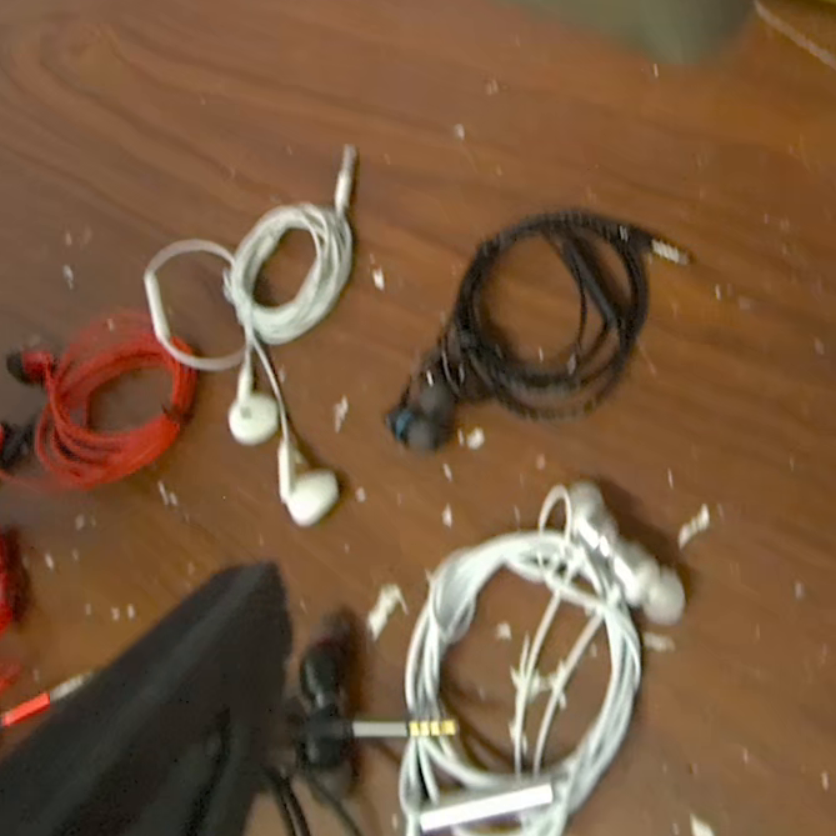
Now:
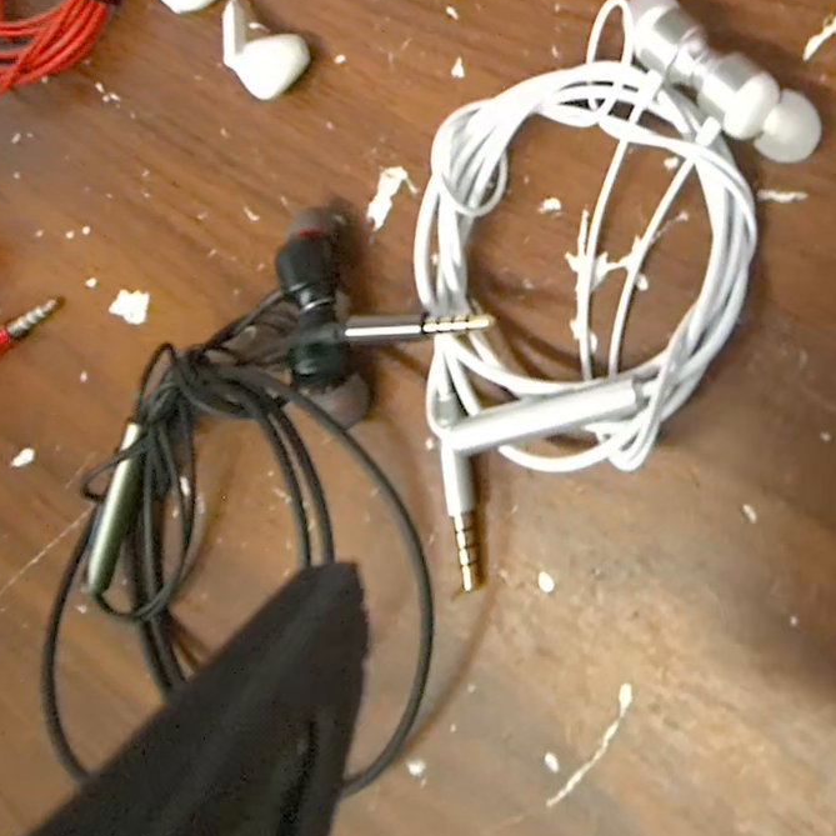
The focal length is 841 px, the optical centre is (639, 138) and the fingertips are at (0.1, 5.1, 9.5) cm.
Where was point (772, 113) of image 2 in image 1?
[654, 587]
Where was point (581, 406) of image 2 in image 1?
[514, 800]
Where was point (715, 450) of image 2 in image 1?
out of view
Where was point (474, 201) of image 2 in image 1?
[451, 629]
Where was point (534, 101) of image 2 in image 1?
[502, 556]
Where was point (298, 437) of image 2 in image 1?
[302, 814]
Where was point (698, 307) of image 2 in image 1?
[598, 726]
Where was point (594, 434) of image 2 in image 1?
[520, 821]
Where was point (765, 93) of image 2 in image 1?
[651, 573]
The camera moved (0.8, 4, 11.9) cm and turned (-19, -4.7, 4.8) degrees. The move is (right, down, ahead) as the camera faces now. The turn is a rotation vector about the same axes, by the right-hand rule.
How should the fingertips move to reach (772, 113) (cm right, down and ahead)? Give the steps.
Match in image 1: (654, 587)
Lens distortion: small, but non-square pixels can throw off triangulation
Depth ~ 15.8 cm
Right of the camera = (x - centre x) * depth / focal length = (772 - 639) * 15.8 / 841 = 2.5 cm
Down from the camera = (y - centre y) * depth / focal length = (113 - 138) * 15.8 / 841 = -0.5 cm
From the fingertips = (right, down, depth) - fingertips = (2.5, -0.5, 15.8) - (0.1, 5.1, 9.5) = (2.4, -5.6, 6.3) cm
If I closed now, would that point be between the fingertips? no
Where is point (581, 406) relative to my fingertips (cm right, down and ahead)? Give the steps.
Match in image 1: (514, 800)
Lens distortion: small, but non-square pixels can throw off triangulation
Depth ~ 15.5 cm
Right of the camera ~ -1.1 cm
Down from the camera ~ 4.6 cm
From the fingertips = (right, down, depth) - fingertips = (-1.1, 4.6, 15.5) - (0.1, 5.1, 9.5) = (-1.2, -0.5, 6.0) cm
If I closed now, would that point be between the fingertips? no
